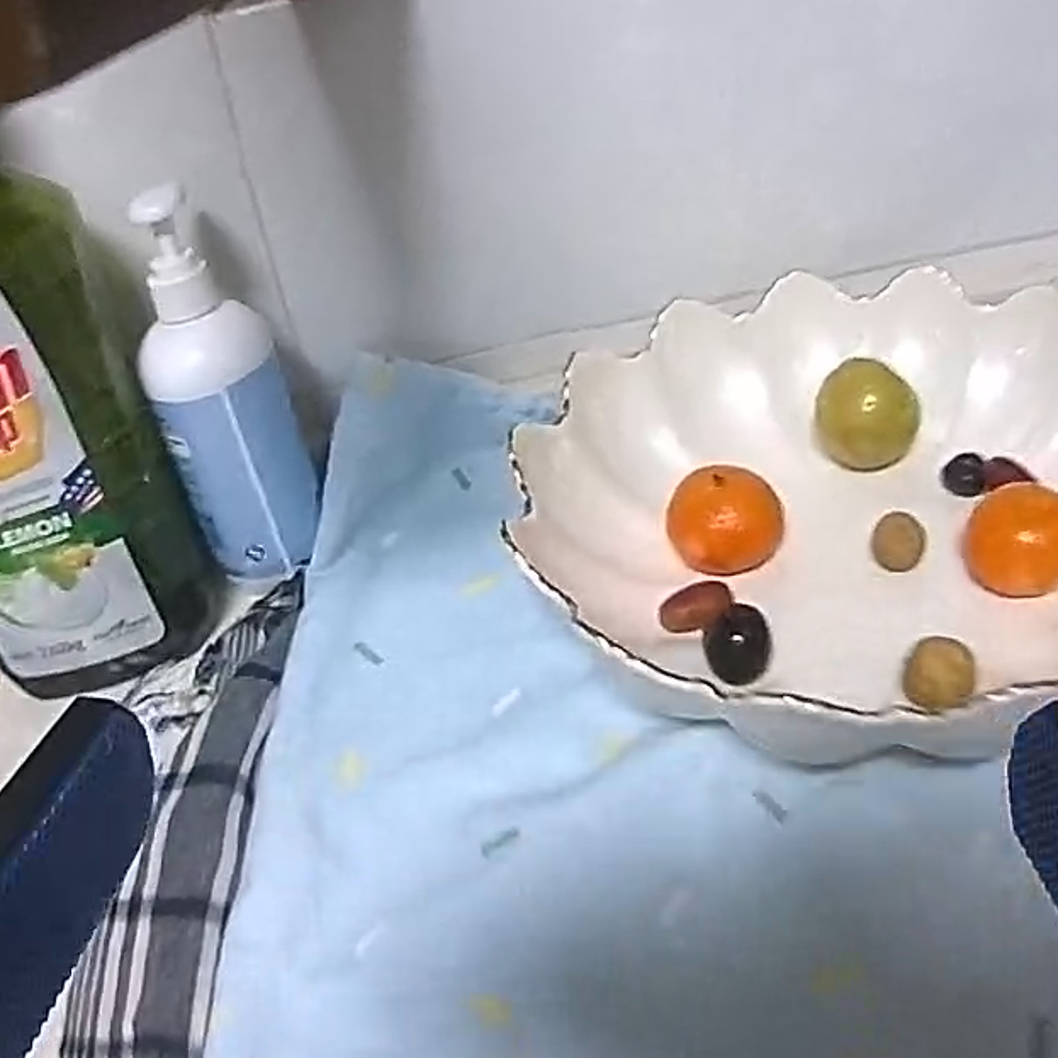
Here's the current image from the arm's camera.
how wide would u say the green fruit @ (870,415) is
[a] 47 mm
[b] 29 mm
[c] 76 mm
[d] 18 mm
a
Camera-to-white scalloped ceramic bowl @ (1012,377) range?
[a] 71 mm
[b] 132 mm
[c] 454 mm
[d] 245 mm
c
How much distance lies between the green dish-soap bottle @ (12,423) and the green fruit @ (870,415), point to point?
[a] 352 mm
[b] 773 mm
a
